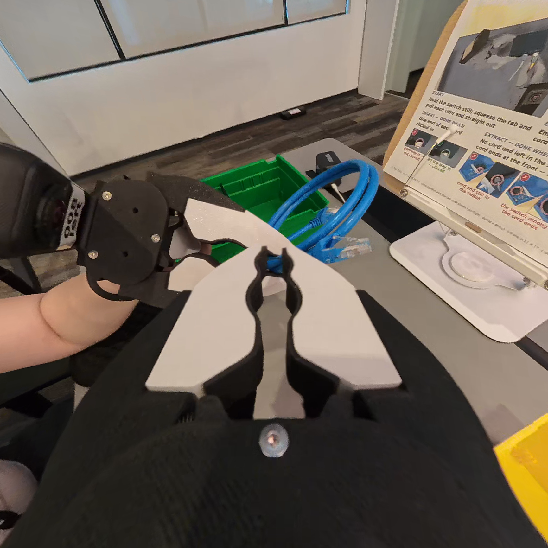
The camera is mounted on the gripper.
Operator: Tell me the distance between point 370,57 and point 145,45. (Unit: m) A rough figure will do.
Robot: 2.29
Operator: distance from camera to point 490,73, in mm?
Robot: 263
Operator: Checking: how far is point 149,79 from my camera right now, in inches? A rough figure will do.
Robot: 85
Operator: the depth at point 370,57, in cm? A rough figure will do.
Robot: 270
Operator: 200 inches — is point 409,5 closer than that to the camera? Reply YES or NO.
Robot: YES
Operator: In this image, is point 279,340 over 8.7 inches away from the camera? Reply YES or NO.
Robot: YES
